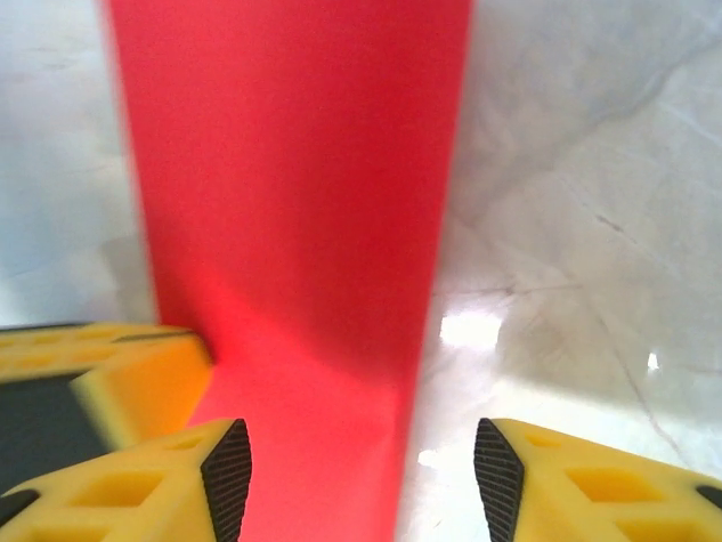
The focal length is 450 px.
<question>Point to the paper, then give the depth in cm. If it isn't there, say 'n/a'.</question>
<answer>[292, 203], 10.5cm</answer>
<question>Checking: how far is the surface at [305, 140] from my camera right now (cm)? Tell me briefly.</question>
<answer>Around 9.8cm.</answer>
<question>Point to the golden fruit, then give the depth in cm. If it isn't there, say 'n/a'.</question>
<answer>n/a</answer>
